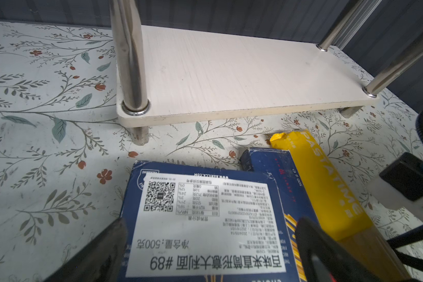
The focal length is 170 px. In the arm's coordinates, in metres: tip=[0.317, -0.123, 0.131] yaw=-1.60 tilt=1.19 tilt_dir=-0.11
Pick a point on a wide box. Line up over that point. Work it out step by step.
Wide box: pixel (204, 214)
Going straight down, the gripper lands at: (197, 243)
Offset right in the picture ≈ 0.005 m
Offset up in the picture ≈ 0.018 m
Picture right, in the arm's axes = (cos(yaw), sin(yaw)) = (cos(-1.60), sin(-1.60)) = (-0.029, -1.000)
Picture up, in the arm's axes = (-sin(yaw), cos(yaw)) = (1.000, -0.029)
Move = offset right × picture right + offset up × picture up = 0.005 × (-0.029, -1.000) + 0.018 × (1.000, -0.029) = (0.018, -0.006) m
Goal = tip + move = (0.317, -0.123) + (0.018, -0.006) = (0.335, -0.129) m
Distance to move = √(0.018² + (-0.006)²) = 0.019 m
Already lined up (within 0.02 m)? 0.019 < 0.02, so yes
